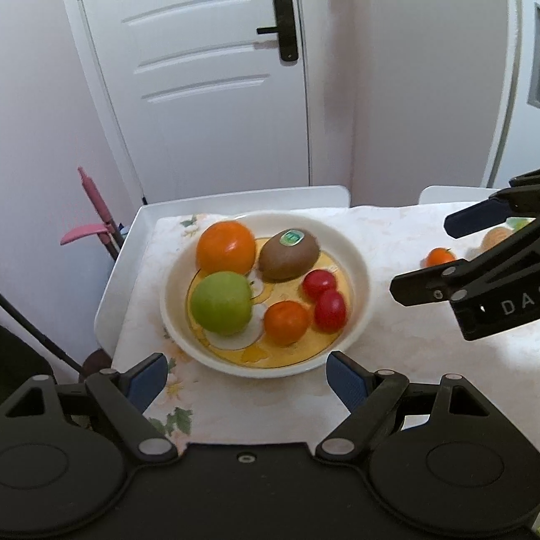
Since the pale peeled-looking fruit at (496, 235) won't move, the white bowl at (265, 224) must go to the right in the image to meet it.
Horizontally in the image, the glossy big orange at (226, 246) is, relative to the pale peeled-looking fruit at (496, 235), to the left.
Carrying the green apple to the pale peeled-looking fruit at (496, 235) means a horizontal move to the right in the frame.
